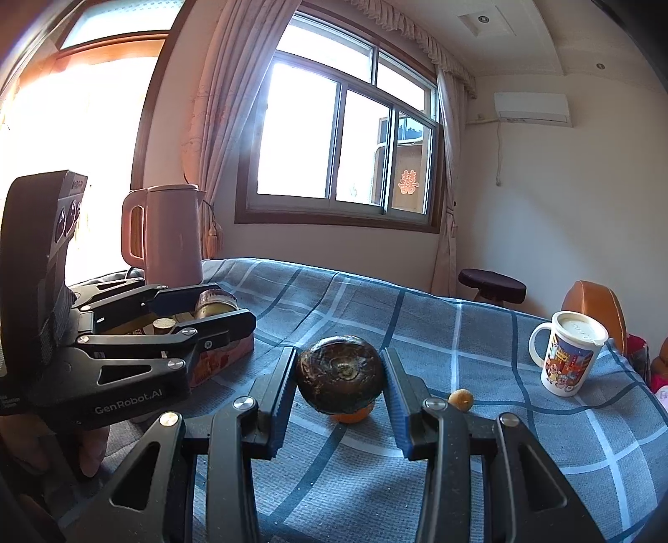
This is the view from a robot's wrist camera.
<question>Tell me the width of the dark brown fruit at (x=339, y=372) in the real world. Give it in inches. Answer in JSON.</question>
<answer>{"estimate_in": 1.4}</answer>
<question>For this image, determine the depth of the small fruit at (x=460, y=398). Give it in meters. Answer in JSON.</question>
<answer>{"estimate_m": 0.225}</answer>
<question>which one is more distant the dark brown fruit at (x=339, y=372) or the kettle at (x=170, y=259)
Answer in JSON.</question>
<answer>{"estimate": "kettle"}</answer>
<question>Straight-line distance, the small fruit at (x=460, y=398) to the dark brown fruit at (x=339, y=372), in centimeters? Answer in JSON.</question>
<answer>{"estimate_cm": 19.6}</answer>
